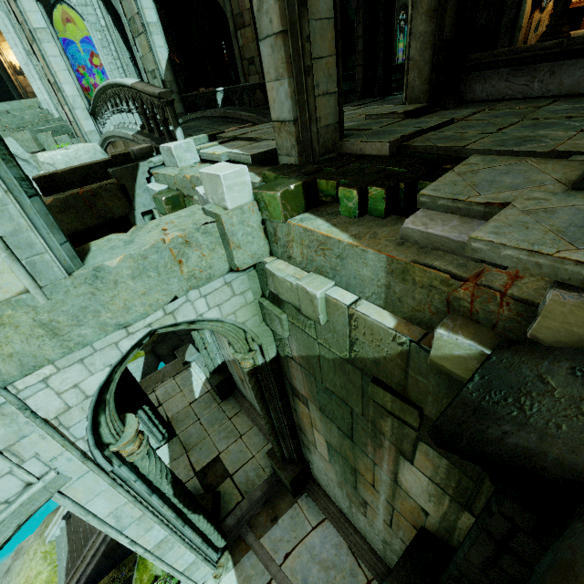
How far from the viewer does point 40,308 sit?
2748 mm

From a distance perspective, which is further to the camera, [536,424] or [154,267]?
[154,267]

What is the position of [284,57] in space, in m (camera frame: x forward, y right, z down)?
(3.54, -0.09, -2.85)

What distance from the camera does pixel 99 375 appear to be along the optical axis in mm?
3391

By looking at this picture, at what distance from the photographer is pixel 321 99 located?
3883 mm

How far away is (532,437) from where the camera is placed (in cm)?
124

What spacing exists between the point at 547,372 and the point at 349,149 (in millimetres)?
3636

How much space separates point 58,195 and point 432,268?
694cm

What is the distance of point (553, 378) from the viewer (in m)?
1.46

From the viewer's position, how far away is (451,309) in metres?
2.22

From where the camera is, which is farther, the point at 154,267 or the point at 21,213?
the point at 154,267

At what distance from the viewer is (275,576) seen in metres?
6.62

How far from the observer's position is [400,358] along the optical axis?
270 cm

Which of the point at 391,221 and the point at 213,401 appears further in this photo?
the point at 213,401

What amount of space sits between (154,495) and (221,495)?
381 centimetres

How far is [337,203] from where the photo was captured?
357 centimetres

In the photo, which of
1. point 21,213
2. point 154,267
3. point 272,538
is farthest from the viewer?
point 272,538

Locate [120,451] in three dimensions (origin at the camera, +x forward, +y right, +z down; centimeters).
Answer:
(428, -251, 233)

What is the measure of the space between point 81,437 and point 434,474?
162 inches

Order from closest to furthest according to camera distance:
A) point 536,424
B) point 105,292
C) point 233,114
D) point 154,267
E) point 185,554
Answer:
point 536,424
point 105,292
point 154,267
point 185,554
point 233,114

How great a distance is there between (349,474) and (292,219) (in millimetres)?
4843

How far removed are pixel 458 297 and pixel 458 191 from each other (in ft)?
3.00

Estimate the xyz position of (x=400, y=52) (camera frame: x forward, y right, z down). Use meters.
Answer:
(29.89, 11.07, -24.52)
